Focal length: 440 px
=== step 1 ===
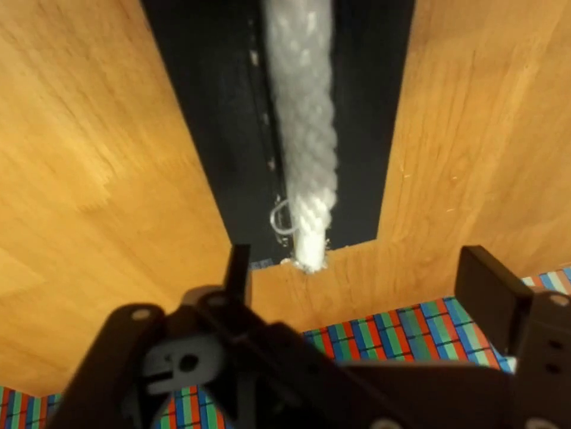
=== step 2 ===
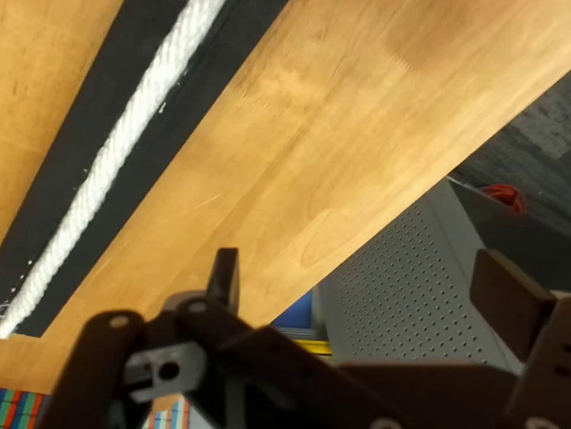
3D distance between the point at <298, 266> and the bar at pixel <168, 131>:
10 in
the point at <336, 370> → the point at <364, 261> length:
47 in
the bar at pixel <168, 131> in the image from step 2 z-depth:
11 in
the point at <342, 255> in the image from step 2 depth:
19 in
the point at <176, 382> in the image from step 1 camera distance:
4 in
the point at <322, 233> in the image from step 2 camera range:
18 in
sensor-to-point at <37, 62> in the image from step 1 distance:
7 in
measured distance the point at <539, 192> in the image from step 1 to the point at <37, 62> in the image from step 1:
13 in
